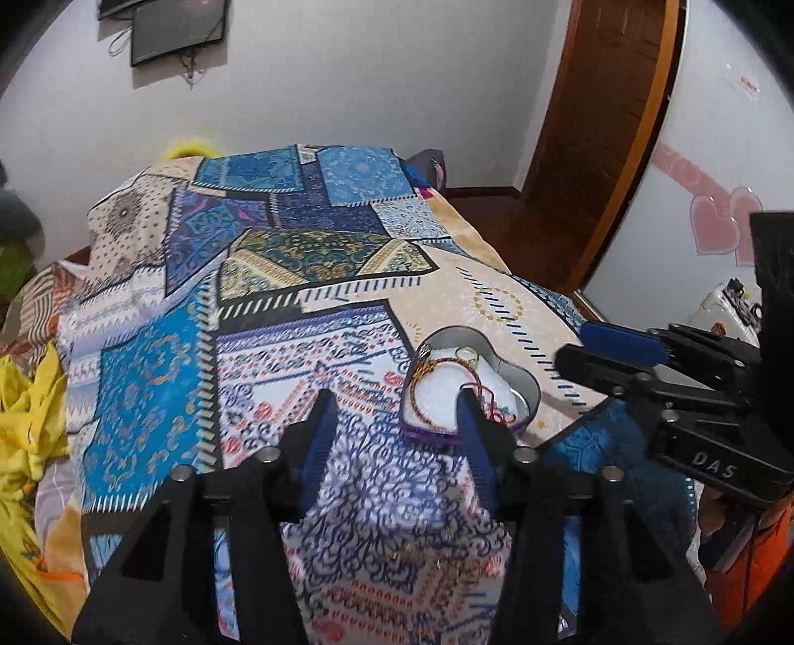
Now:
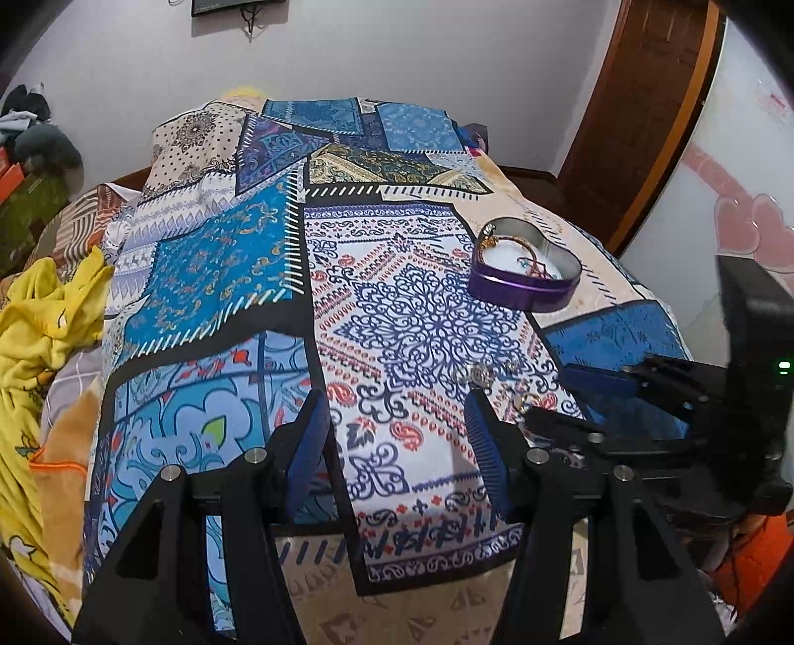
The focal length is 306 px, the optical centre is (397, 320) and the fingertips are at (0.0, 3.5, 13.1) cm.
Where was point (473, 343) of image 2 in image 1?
[404, 511]
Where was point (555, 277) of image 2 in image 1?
[505, 411]
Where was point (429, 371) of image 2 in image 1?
[353, 553]
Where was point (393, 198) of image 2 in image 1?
[315, 308]
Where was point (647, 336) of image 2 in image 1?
[622, 445]
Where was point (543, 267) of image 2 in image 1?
[490, 396]
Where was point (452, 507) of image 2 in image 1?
out of view
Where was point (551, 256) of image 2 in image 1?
[504, 372]
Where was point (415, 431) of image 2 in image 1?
[336, 626]
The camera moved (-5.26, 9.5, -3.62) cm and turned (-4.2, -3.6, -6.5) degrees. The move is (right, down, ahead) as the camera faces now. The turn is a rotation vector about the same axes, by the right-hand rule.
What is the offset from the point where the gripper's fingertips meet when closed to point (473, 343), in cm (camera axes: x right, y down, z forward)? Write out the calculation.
In image 1: (404, 511)
Lens distortion: too large to triangulate
Depth ≈ 21.5 cm
Right of the camera ≈ 5.5 cm
Down from the camera ≈ 1.7 cm
Offset = (right, down, depth) - fingertips = (5.5, 1.7, 21.5) - (0.0, 3.5, 13.1) = (5.5, -1.8, 8.4) cm
If I closed now, would that point be between the fingertips? no
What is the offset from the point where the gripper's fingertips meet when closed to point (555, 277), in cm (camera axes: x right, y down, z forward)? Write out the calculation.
In image 1: (505, 411)
Lens distortion: too large to triangulate
Depth ≈ 23.6 cm
Right of the camera ≈ 13.5 cm
Down from the camera ≈ -3.7 cm
Offset = (right, down, depth) - fingertips = (13.5, -3.7, 23.6) - (0.0, 3.5, 13.1) = (13.5, -7.2, 10.5) cm
If I closed now, would that point be between the fingertips? no
